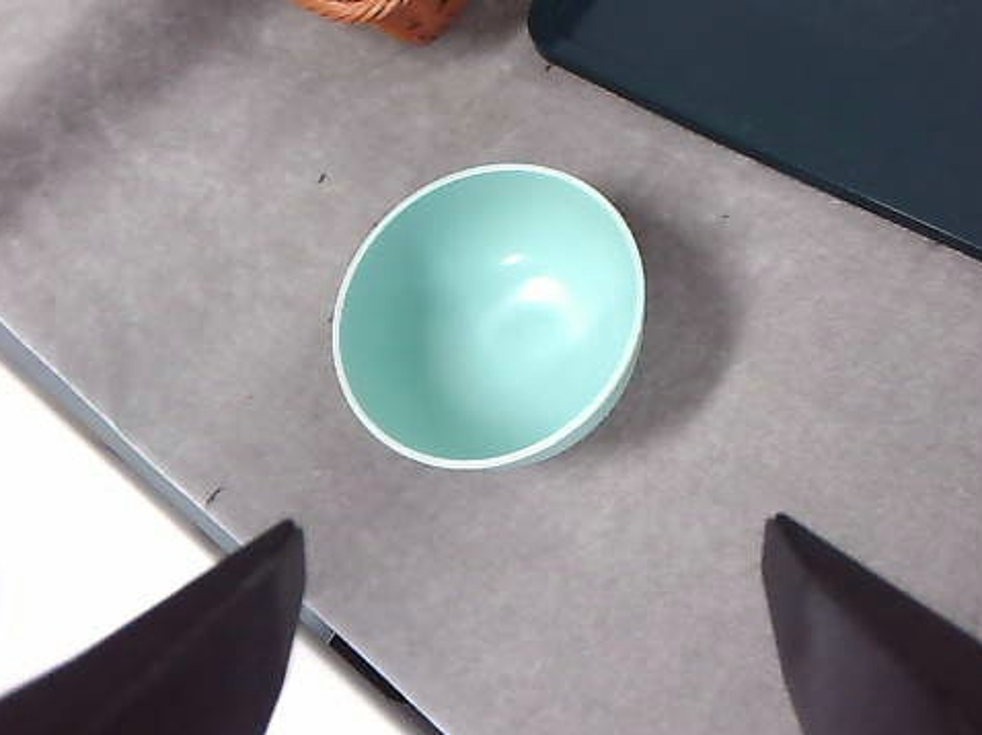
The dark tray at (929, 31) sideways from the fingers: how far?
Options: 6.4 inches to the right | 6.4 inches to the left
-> 6.4 inches to the right
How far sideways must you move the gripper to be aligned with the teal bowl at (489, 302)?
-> 0.7 inches to the left
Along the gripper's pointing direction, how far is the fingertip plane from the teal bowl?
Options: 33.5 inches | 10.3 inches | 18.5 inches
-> 10.3 inches
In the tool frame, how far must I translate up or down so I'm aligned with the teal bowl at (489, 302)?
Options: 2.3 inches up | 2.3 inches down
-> 2.3 inches down
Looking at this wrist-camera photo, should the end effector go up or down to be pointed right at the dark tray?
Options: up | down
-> up
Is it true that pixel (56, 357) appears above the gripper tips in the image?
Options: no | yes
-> yes
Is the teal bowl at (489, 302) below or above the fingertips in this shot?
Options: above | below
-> above
